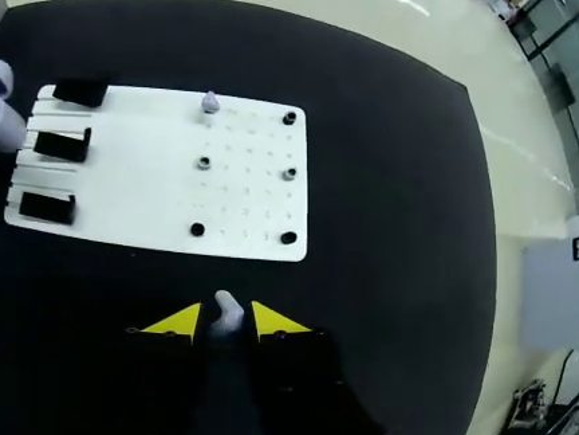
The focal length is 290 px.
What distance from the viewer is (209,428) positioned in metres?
0.205

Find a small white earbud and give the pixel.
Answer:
(227, 306)

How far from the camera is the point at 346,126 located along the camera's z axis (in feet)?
1.022

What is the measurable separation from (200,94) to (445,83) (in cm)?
42.8

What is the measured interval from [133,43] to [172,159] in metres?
0.164

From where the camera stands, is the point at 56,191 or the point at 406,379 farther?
the point at 406,379

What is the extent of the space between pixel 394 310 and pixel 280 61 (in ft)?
1.024

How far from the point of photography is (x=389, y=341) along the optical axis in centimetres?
28.0

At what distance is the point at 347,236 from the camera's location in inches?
11.16

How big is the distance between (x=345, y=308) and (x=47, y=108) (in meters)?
0.370

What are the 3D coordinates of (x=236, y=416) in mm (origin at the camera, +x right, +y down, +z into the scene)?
(-39, 187, 215)

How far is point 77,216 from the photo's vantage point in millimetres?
197

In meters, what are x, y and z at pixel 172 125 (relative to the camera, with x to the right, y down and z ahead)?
(-0.109, -0.087, 0.241)

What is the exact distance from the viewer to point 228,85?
0.272 meters

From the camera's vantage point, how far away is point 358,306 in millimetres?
274

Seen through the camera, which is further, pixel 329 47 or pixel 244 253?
pixel 329 47

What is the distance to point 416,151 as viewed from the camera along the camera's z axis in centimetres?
34.4
